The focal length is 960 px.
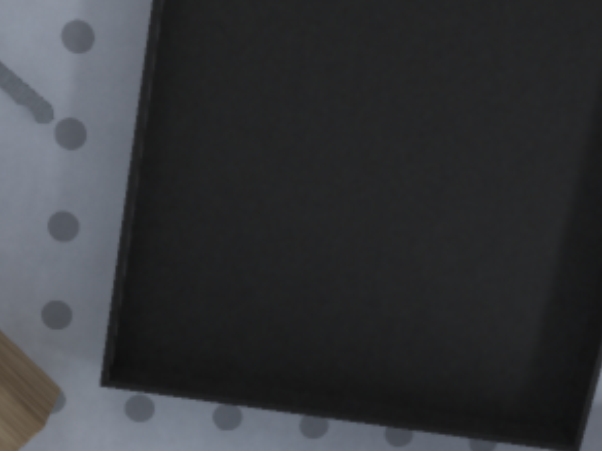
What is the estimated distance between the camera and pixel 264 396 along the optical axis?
1.191ft

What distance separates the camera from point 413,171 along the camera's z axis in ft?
1.181

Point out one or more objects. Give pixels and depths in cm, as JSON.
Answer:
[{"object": "tray", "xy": [400, 153], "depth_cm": 35.8}]

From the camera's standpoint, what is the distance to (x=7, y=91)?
1.126ft

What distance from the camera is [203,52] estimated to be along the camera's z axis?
0.345m

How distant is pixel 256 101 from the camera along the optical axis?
1.149 ft

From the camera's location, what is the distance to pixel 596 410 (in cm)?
38.9
